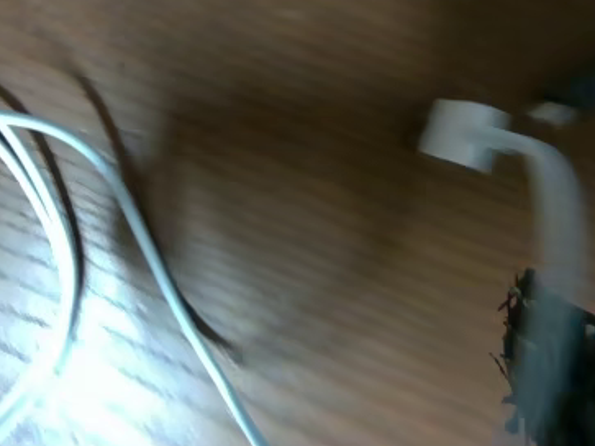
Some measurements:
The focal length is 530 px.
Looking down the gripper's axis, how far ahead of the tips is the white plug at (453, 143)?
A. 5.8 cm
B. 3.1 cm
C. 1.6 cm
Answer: A. 5.8 cm
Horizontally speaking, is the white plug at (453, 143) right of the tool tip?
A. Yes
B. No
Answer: A. Yes
